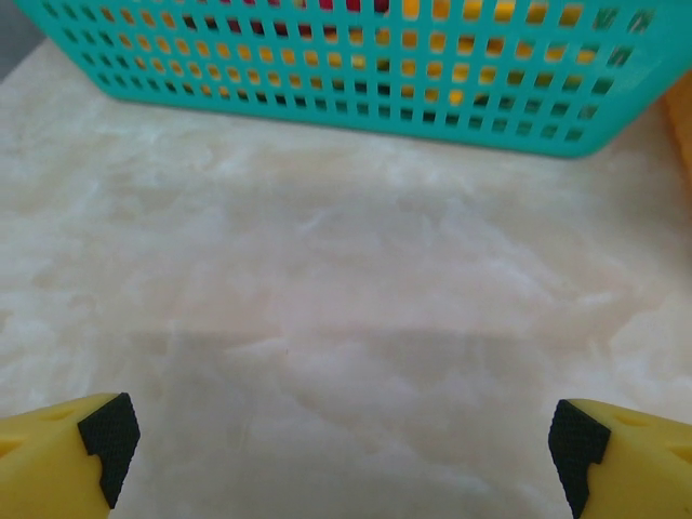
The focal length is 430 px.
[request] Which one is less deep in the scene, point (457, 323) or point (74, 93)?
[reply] point (457, 323)
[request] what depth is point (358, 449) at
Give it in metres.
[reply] 0.135
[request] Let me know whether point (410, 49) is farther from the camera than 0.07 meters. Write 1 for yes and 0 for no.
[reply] 1
